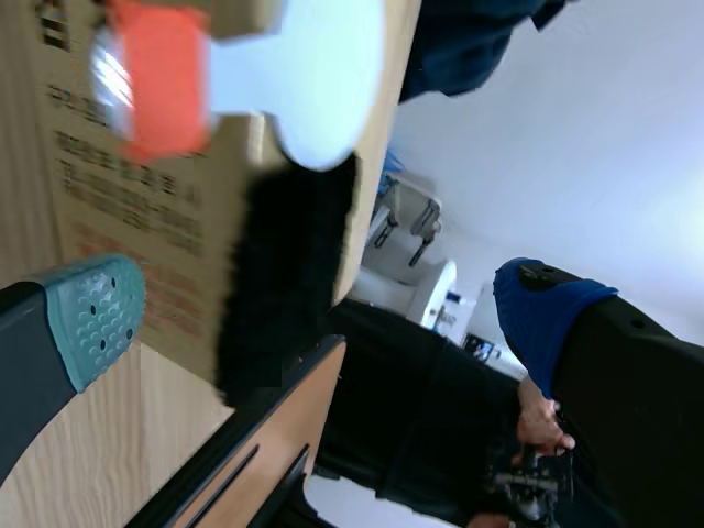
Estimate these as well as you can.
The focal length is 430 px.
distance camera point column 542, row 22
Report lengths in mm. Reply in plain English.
Point column 542, row 22 is at a depth of 560 millimetres.

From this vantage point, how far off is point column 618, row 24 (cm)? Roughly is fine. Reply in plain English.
From where the picture was taken, point column 618, row 24 is about 101 centimetres away.

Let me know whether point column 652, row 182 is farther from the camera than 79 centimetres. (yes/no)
yes

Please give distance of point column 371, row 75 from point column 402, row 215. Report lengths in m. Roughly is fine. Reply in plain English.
The vector from point column 371, row 75 to point column 402, row 215 has a length of 2.35 metres.

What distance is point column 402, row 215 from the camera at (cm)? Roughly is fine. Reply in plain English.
The camera sees point column 402, row 215 at a depth of 250 centimetres.

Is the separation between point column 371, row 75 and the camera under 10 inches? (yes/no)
yes

